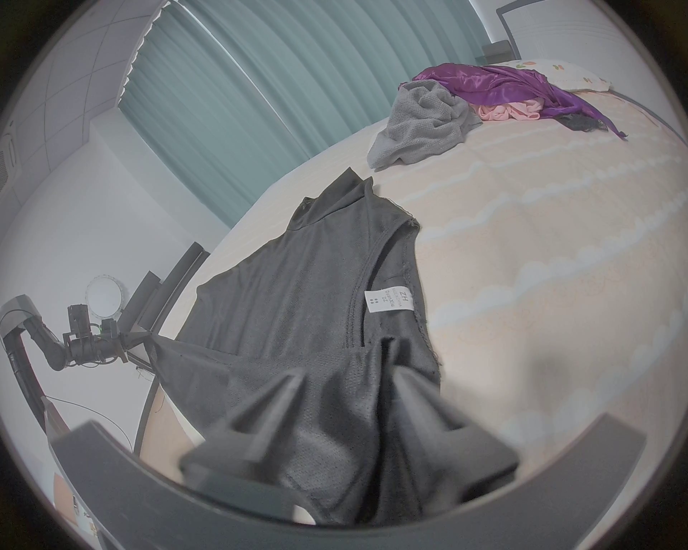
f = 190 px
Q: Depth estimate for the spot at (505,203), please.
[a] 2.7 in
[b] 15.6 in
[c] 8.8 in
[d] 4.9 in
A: [d]
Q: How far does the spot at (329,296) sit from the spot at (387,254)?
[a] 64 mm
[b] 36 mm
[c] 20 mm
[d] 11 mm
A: [a]
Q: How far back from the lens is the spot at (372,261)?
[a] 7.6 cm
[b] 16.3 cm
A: [b]
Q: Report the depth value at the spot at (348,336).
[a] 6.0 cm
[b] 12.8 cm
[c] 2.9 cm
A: [b]
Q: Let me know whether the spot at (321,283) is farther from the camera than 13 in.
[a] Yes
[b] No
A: [b]
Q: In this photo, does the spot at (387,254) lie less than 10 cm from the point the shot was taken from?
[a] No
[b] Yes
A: [a]
